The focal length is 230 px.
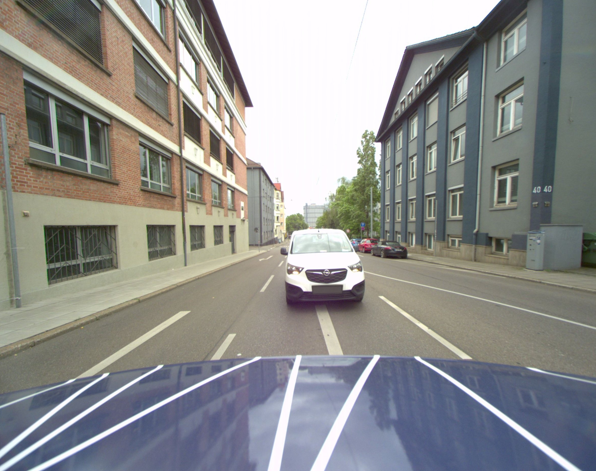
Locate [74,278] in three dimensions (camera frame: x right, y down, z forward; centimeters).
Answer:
(-672, 129, 694)

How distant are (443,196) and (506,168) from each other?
4.63 m

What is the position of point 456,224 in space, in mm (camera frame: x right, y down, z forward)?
(10621, -688, 15416)

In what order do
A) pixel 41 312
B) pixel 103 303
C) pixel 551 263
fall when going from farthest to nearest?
pixel 551 263
pixel 103 303
pixel 41 312

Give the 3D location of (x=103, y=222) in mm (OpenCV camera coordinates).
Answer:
(-6433, -420, 7674)

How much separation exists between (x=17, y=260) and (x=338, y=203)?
59239 millimetres

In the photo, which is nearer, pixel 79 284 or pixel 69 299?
pixel 69 299

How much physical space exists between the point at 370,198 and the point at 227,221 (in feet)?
90.3

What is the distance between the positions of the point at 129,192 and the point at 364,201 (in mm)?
35508

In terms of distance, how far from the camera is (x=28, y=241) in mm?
5526

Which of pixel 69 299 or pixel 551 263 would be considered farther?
pixel 551 263

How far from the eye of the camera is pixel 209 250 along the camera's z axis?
1647 cm

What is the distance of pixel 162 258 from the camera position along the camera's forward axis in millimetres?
11026

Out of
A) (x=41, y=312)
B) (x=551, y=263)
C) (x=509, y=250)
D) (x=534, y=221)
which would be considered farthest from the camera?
(x=509, y=250)

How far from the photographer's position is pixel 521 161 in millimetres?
10955

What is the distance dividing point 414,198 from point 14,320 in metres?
23.8

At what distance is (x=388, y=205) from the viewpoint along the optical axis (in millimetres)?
27884

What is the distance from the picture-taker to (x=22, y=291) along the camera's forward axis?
212 inches

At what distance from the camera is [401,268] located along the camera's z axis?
12.1m

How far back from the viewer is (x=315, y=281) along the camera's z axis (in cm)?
447

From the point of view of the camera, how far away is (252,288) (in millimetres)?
7919

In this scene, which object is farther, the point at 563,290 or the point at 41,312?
the point at 563,290

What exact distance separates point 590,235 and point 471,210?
5.09m
